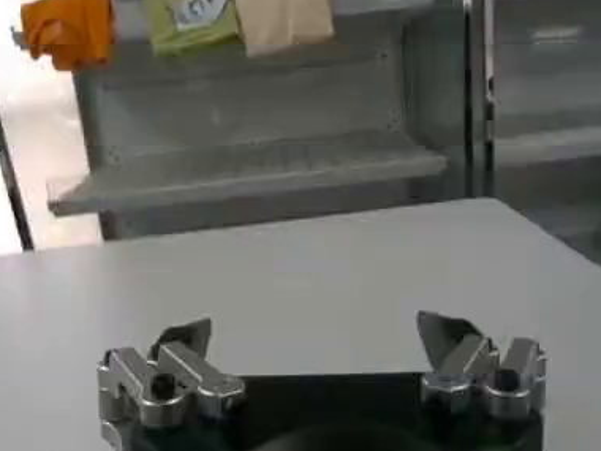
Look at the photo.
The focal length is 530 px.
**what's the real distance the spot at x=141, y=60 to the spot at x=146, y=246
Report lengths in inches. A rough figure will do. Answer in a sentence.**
Measured point to point, the spot at x=141, y=60 and the spot at x=146, y=246 are 39 inches apart.

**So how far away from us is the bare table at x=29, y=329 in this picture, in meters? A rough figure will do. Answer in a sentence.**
In camera coordinates, the bare table at x=29, y=329 has a depth of 0.45 meters.

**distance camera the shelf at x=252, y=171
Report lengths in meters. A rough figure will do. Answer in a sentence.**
The distance from the camera to the shelf at x=252, y=171 is 1.24 meters.

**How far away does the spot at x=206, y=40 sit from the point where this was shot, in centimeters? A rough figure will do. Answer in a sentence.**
The range from the camera to the spot at x=206, y=40 is 107 centimeters.

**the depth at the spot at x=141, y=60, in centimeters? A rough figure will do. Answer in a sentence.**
The spot at x=141, y=60 lies at roughly 145 centimeters from the camera.

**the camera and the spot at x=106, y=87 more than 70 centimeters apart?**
yes

